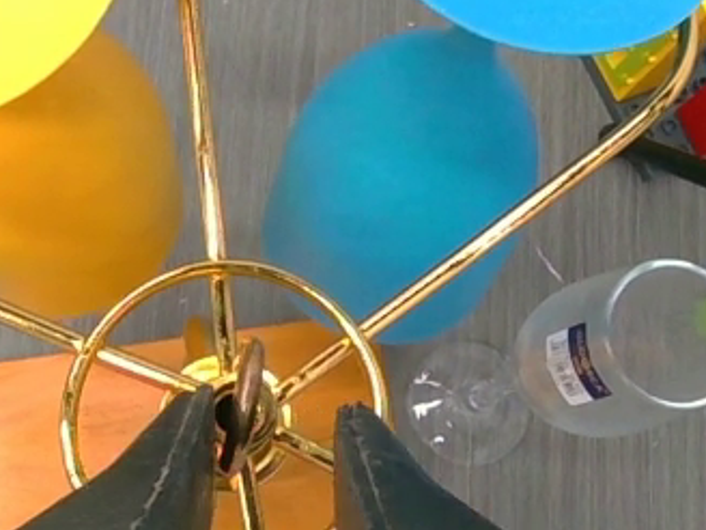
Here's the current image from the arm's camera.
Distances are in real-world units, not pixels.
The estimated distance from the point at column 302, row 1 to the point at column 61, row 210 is 34.5 centimeters.
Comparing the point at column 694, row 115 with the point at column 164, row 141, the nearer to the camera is the point at column 164, row 141.
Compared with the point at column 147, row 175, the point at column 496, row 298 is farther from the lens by 26.0 centimeters.
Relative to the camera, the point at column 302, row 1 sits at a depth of 54.4 centimeters.
